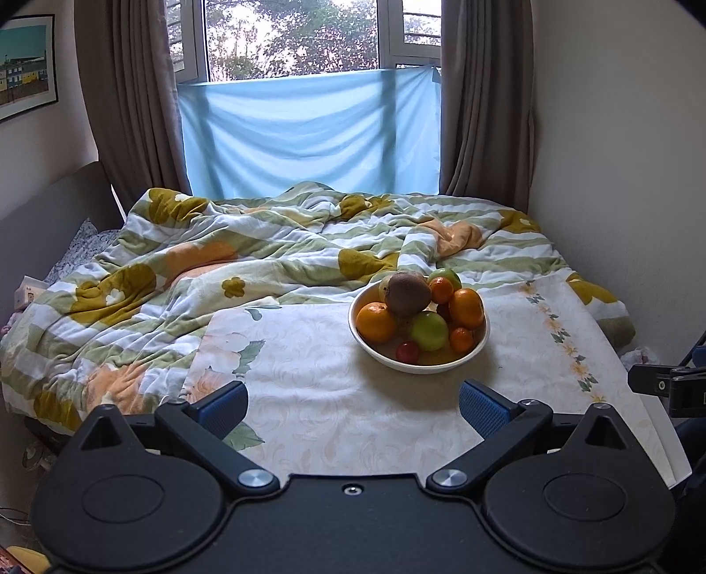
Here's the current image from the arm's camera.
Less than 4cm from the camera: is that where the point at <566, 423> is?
No
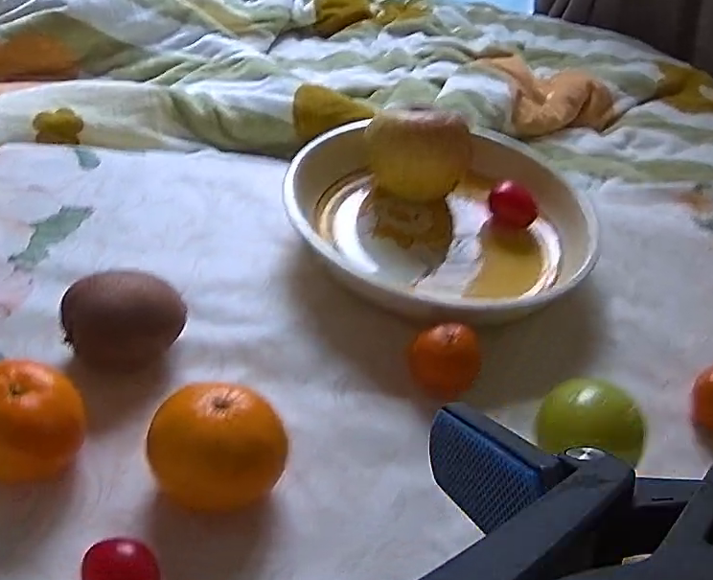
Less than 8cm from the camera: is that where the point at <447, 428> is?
No
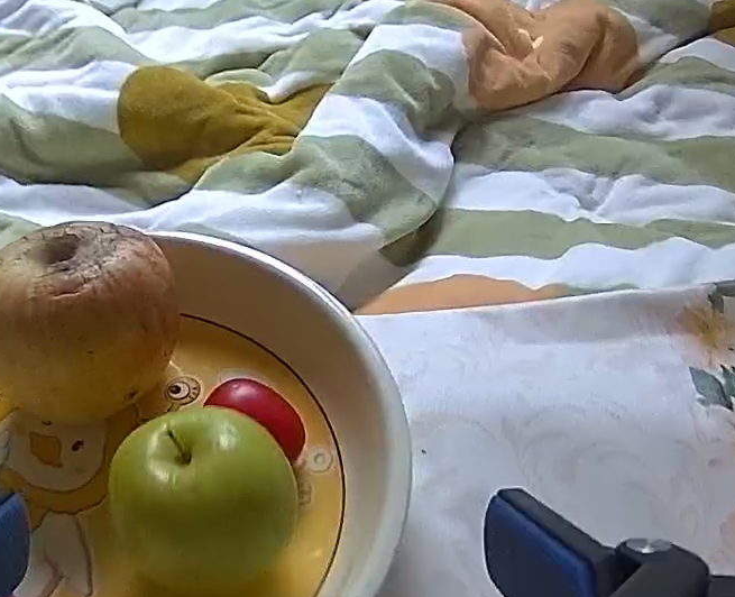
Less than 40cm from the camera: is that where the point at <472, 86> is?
No
